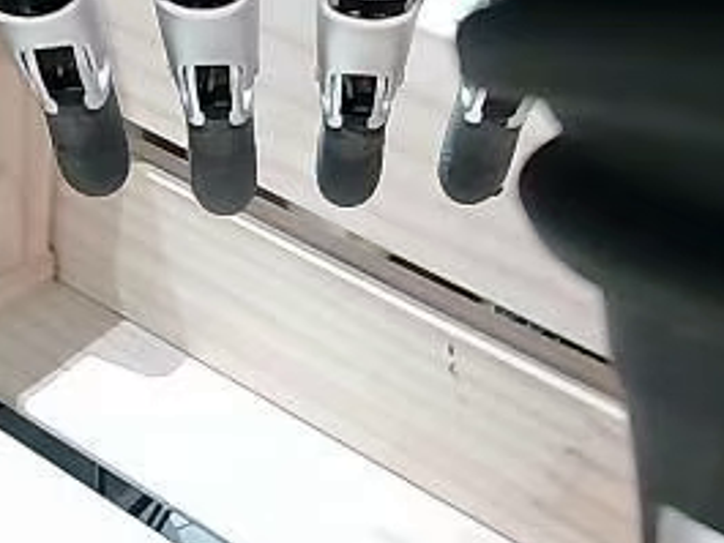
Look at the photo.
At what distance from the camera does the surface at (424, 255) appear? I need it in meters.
0.279

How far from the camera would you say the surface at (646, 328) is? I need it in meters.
0.065

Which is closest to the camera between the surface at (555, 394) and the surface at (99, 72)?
surface at (99, 72)

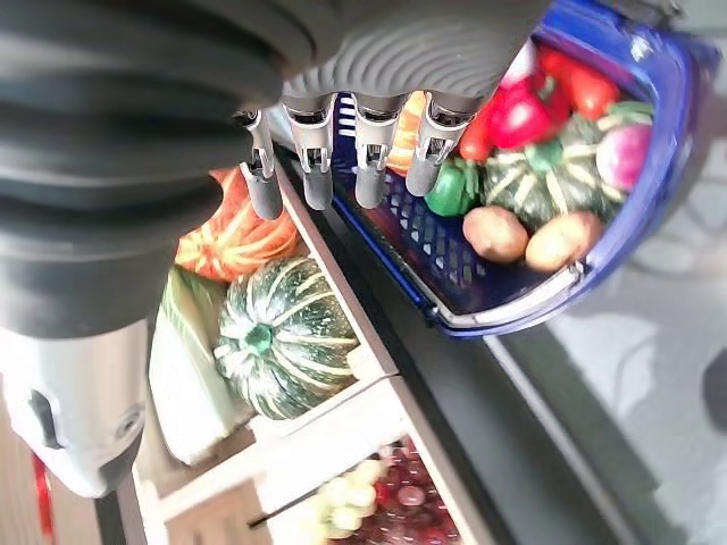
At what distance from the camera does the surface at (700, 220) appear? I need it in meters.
0.527

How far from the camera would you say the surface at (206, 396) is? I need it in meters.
0.486

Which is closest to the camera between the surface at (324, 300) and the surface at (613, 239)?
surface at (613, 239)

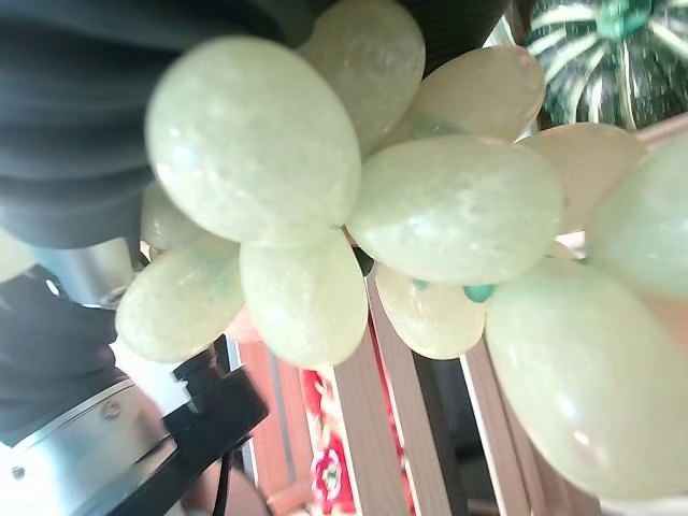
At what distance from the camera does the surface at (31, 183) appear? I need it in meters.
0.068

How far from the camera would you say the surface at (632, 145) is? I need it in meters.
0.070

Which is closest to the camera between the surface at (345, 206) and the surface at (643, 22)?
surface at (345, 206)

